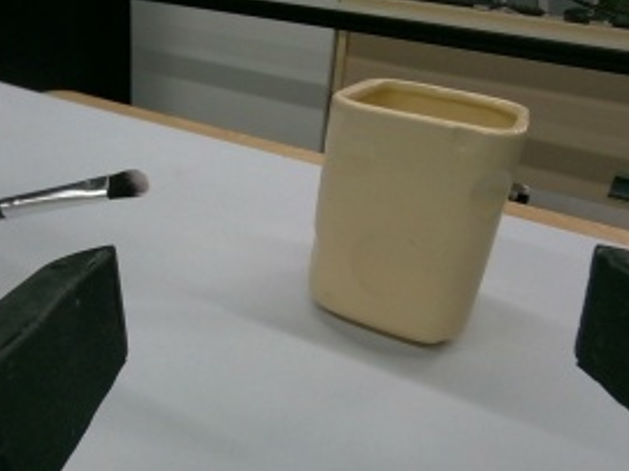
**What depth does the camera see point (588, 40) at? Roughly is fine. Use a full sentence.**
In this image, the depth of point (588, 40) is roughly 1173mm.

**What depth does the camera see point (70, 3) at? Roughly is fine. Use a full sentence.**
In this image, the depth of point (70, 3) is roughly 1435mm.

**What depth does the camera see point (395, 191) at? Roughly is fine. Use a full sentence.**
In this image, the depth of point (395, 191) is roughly 210mm.

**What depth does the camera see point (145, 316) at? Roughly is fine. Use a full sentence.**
In this image, the depth of point (145, 316) is roughly 240mm.

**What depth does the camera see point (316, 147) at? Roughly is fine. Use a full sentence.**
In this image, the depth of point (316, 147) is roughly 1611mm.

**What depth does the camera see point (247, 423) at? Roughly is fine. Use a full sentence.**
In this image, the depth of point (247, 423) is roughly 190mm.

